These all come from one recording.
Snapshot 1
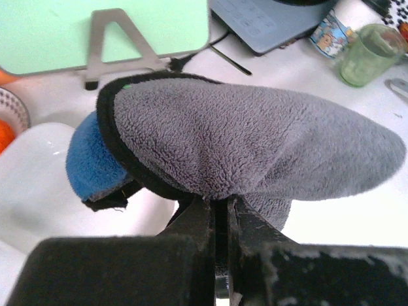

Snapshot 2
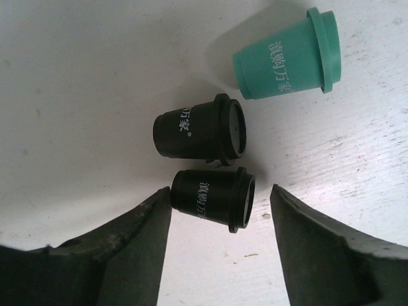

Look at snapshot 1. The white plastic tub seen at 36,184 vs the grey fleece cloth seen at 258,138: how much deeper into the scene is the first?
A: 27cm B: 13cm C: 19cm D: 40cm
A
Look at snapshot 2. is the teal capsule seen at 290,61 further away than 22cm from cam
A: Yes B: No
B
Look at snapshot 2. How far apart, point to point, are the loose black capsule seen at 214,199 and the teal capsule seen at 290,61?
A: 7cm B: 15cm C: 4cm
A
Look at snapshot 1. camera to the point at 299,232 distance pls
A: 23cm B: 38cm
B
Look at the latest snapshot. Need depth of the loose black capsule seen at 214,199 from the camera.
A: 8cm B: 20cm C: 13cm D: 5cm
C
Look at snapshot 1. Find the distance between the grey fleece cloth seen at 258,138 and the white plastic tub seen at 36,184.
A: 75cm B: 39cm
B
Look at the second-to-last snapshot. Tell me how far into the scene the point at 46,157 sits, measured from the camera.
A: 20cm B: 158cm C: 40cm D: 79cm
C
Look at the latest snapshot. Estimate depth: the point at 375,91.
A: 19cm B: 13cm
B
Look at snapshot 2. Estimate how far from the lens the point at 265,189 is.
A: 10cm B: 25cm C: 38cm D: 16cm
D
